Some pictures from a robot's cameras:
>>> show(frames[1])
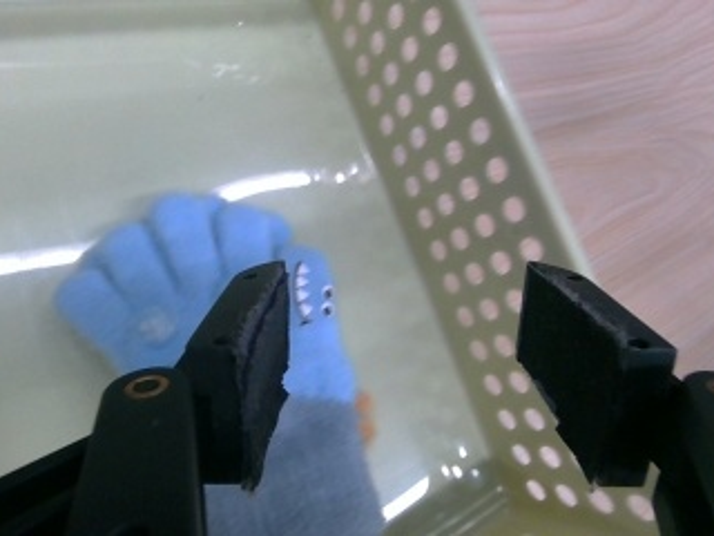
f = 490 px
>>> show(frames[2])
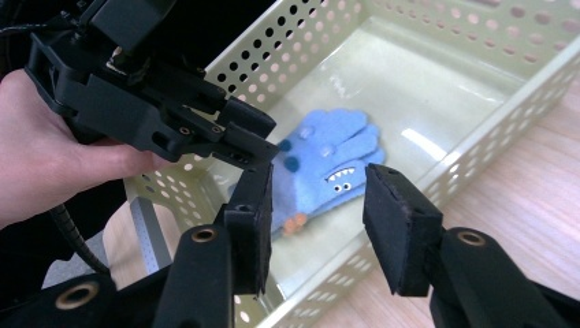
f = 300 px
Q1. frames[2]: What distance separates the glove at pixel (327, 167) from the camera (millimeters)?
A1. 236 millimetres

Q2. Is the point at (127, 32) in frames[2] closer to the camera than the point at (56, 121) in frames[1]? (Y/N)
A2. Y

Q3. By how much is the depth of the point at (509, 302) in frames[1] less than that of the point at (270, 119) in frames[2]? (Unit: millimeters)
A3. 49 millimetres

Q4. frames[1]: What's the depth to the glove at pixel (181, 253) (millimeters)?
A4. 172 millimetres

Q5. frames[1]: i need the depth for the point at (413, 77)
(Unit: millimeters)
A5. 192 millimetres

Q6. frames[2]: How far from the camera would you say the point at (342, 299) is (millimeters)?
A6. 209 millimetres

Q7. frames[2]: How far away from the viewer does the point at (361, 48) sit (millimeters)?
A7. 306 millimetres

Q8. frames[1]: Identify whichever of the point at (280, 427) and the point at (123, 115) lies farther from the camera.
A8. the point at (123, 115)

